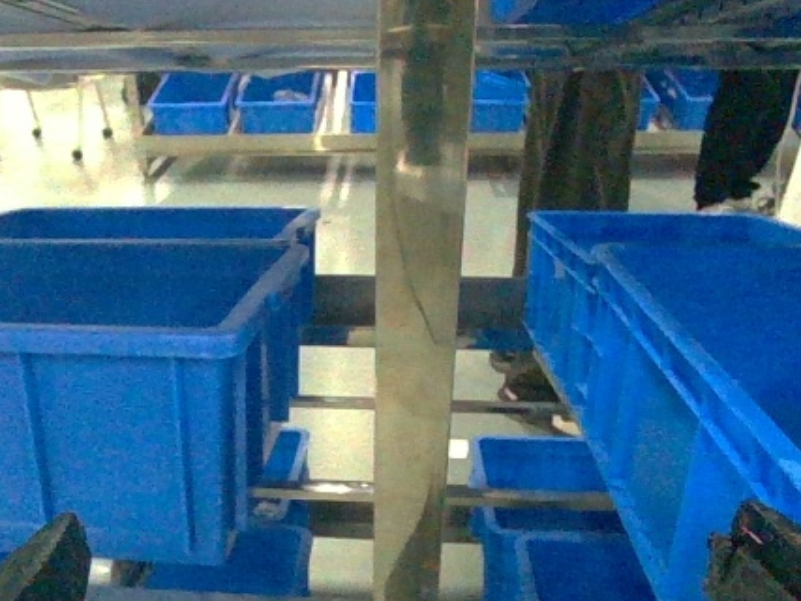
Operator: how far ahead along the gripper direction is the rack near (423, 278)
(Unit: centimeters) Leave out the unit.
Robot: 23.8
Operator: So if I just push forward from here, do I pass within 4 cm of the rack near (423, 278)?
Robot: no
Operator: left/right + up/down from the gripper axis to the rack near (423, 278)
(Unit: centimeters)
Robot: right: 2.9, then down: 6.8
